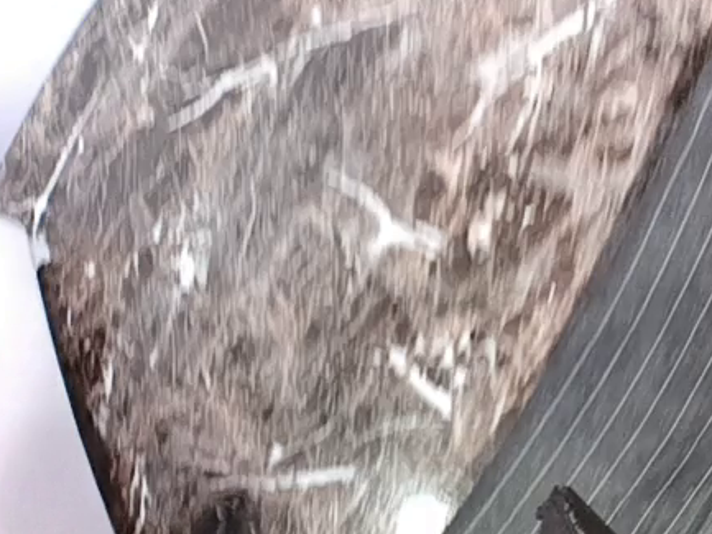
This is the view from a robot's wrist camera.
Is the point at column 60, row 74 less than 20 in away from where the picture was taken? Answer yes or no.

yes

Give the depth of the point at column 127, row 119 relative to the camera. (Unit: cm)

34.7

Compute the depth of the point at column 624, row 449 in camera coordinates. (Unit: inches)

7.9

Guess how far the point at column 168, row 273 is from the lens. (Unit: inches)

12.2

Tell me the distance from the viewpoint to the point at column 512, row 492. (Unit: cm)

21.7

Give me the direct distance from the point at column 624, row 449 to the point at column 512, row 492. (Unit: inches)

1.9

